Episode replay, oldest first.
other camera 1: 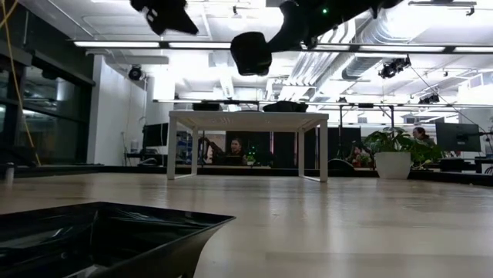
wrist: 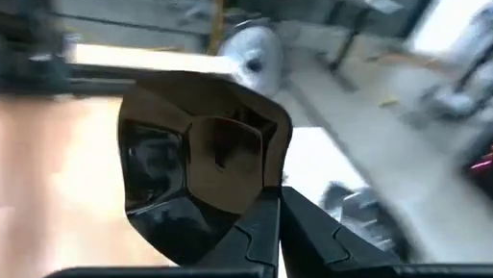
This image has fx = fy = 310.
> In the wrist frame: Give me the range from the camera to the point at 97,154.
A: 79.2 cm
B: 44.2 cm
B
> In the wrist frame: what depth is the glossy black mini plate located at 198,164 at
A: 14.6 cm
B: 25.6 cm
A
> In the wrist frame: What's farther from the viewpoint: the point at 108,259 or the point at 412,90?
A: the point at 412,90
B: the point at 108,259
A
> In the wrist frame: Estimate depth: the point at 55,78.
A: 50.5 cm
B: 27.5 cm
A
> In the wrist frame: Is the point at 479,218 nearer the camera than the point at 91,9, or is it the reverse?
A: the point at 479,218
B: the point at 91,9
A
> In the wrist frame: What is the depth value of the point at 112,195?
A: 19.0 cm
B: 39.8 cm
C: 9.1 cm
B
